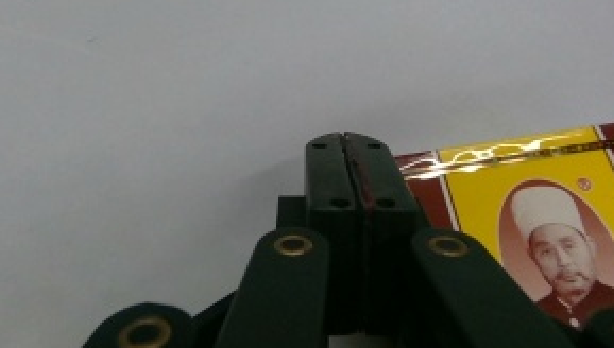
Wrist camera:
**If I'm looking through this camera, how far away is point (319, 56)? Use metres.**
I'd say 0.14 metres.

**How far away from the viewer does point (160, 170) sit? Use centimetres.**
13 centimetres, roughly.

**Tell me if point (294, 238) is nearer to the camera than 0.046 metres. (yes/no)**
No.

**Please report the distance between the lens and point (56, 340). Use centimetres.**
11 centimetres, roughly.

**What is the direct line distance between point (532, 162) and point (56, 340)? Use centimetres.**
Estimated: 13 centimetres.

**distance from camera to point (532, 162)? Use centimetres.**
That's 12 centimetres.

